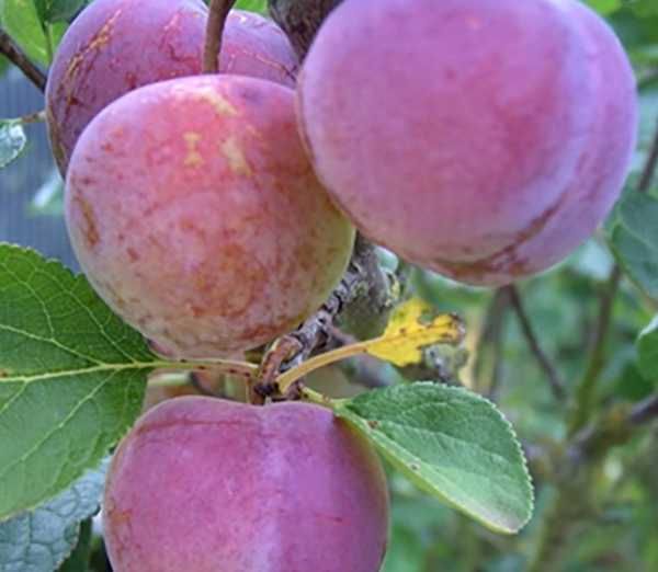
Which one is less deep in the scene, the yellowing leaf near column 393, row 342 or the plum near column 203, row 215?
the plum
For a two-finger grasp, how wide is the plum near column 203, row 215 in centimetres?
4.1 cm
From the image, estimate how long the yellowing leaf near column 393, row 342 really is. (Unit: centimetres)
3.5 cm
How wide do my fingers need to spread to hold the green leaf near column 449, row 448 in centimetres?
1.7 cm
